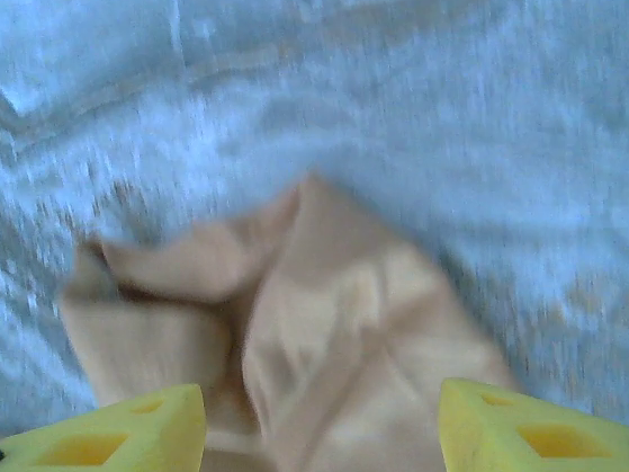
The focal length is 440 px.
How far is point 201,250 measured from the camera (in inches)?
6.06

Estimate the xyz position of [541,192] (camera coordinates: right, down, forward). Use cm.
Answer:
(6.6, -1.3, 12.6)

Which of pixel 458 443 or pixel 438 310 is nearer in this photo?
pixel 458 443

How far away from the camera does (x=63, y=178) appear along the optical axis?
176mm

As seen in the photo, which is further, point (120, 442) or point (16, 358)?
point (16, 358)

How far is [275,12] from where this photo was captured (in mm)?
147

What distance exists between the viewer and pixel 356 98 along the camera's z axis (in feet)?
0.460

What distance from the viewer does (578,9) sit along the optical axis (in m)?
0.121

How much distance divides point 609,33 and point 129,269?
168 mm

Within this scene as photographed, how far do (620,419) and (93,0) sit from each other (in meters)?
0.228

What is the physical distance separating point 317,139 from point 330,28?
0.036 m

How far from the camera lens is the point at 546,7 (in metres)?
0.123

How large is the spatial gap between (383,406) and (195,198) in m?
0.096

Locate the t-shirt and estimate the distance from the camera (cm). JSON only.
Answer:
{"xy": [326, 326], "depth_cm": 14.0}

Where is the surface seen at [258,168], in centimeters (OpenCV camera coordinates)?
(-1.9, -2.3, 15.1)

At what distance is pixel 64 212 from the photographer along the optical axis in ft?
0.579

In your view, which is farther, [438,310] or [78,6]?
[78,6]

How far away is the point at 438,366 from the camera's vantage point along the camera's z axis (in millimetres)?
137
